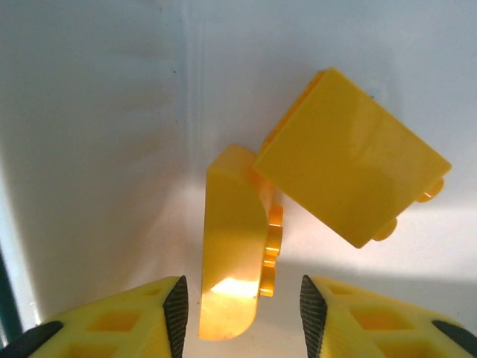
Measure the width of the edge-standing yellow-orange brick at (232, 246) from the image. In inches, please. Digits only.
0.9
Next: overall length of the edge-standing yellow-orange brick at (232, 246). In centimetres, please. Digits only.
6.4
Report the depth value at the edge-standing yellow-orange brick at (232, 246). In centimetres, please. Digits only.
8.7
